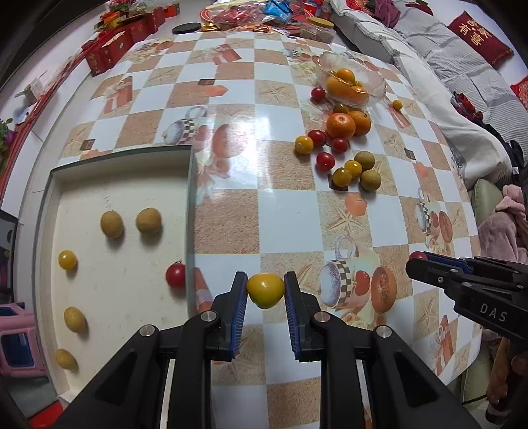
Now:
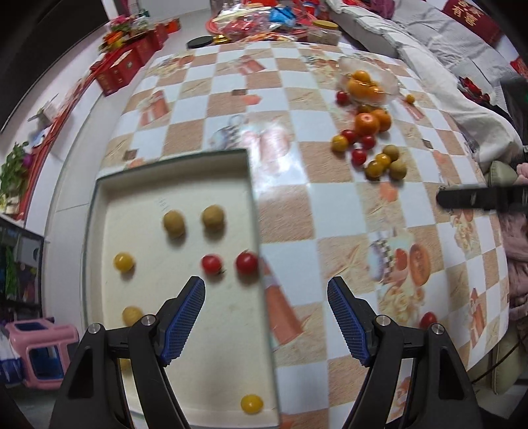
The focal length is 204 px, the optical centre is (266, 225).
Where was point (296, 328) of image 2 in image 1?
hidden
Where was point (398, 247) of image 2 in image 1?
[360, 269]
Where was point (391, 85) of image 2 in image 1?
[377, 87]
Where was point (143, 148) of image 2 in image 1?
[100, 138]
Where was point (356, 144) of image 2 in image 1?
[325, 147]
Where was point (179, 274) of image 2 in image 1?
[114, 278]
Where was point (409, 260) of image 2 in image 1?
[371, 284]
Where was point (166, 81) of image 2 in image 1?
[138, 67]
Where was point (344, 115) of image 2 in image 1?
[317, 114]
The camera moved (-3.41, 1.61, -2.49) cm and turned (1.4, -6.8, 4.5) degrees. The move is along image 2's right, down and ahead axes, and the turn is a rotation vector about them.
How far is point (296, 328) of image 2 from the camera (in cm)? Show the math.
In image 1: hidden, so can't triangulate
Depth ≈ 18.4 cm
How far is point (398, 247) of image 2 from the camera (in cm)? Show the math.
In image 1: (360, 269)
Lens distortion: too large to triangulate
Depth ≈ 20.7 cm
